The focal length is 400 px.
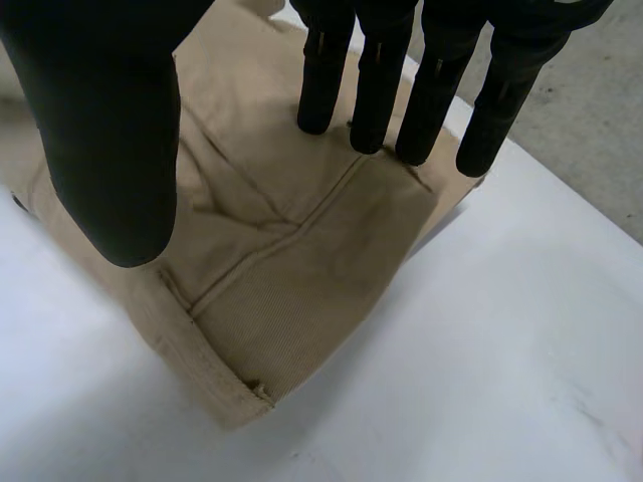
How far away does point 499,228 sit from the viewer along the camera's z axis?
13.98 inches

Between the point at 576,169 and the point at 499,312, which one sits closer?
the point at 499,312

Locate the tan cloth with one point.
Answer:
[272, 261]

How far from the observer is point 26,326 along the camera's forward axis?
0.142 metres

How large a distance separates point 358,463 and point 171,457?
0.074 meters

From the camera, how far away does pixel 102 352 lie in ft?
0.486

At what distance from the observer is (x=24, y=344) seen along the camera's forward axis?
0.454 feet

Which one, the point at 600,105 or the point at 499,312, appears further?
the point at 600,105

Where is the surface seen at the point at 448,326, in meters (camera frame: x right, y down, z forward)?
(0.079, 0.054, 0.239)

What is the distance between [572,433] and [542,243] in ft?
0.642

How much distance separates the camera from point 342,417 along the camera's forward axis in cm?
17.2

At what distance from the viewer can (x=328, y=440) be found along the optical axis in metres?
0.162

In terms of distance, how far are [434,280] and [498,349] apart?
0.057m

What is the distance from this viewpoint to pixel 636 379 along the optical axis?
11.43 inches

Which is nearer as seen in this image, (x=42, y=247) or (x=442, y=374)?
(x=42, y=247)

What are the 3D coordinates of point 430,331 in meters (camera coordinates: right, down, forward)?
(0.066, 0.055, 0.230)

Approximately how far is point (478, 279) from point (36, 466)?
0.872 ft

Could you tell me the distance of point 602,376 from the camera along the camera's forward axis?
0.901 ft
